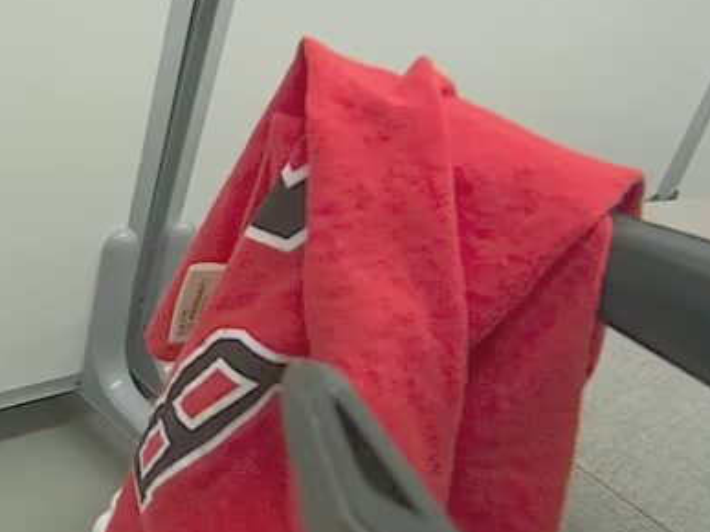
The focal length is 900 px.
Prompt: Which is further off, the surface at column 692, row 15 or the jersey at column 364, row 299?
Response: the surface at column 692, row 15

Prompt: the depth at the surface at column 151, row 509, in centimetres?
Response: ~19cm

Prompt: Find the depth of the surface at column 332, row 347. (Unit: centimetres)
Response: ~17cm

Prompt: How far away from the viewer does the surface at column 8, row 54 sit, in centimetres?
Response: ~67cm

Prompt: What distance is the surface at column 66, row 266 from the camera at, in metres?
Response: ~0.81m

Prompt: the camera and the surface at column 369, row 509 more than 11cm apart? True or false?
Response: false

